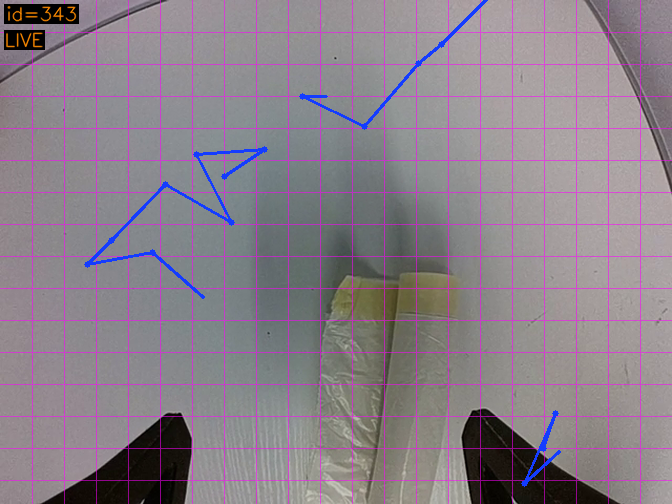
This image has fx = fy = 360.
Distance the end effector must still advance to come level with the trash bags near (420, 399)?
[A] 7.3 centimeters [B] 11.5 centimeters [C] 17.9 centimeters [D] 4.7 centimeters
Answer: [A] 7.3 centimeters
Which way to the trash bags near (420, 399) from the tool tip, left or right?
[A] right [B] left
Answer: [A] right
